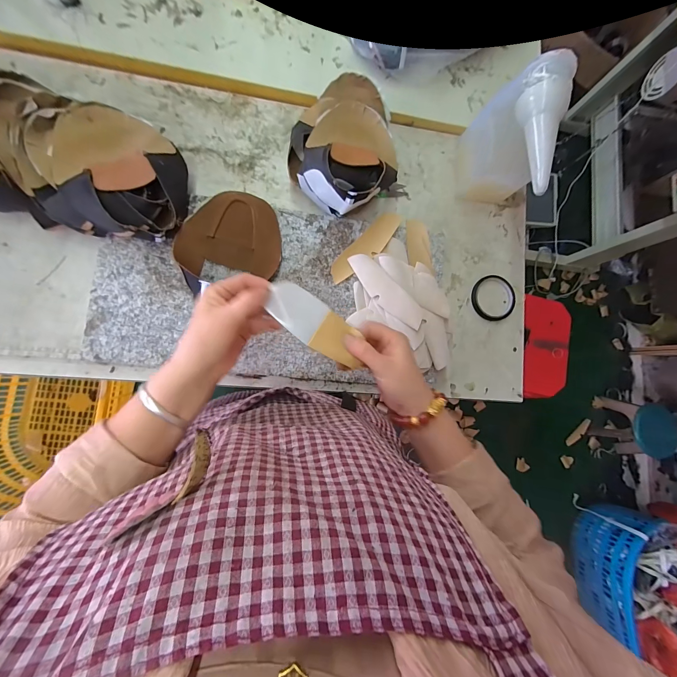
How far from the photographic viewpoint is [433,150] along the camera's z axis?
617mm

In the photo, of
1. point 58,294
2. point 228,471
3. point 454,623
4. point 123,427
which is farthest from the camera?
point 58,294

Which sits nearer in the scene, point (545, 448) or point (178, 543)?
point (178, 543)

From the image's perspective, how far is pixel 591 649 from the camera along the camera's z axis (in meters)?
0.163

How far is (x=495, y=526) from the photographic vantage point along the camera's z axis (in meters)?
0.300

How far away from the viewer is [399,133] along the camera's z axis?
0.605 meters

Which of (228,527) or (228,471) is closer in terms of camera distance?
(228,527)

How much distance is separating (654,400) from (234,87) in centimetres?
204.2

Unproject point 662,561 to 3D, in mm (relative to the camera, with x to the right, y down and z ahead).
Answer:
(1198, 823, 1104)

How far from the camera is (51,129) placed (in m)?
0.447

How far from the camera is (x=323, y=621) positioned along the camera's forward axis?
0.439 feet

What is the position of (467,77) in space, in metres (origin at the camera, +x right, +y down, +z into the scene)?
(0.271, -0.550, 0.626)

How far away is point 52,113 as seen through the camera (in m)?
0.448

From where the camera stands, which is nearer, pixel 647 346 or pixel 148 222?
pixel 148 222

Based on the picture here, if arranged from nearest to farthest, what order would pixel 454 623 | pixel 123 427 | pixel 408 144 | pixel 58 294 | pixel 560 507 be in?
pixel 454 623
pixel 123 427
pixel 58 294
pixel 408 144
pixel 560 507

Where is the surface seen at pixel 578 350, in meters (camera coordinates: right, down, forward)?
(1.197, 0.057, 1.483)

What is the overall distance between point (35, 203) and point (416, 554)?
65.4cm

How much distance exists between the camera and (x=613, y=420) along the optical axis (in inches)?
53.66

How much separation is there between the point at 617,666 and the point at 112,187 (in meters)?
0.680

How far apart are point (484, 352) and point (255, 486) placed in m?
0.546

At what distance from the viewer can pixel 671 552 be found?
1.106 m

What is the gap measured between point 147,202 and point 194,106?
0.801ft

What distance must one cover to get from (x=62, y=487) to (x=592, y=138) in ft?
6.834
